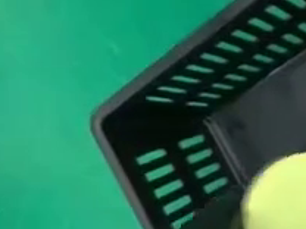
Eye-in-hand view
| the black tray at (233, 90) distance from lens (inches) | 7.4 |
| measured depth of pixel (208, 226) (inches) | 3.2 |
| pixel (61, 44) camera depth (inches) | 10.1 |
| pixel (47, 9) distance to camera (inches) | 10.2 |
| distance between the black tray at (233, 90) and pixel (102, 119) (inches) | 2.2 |
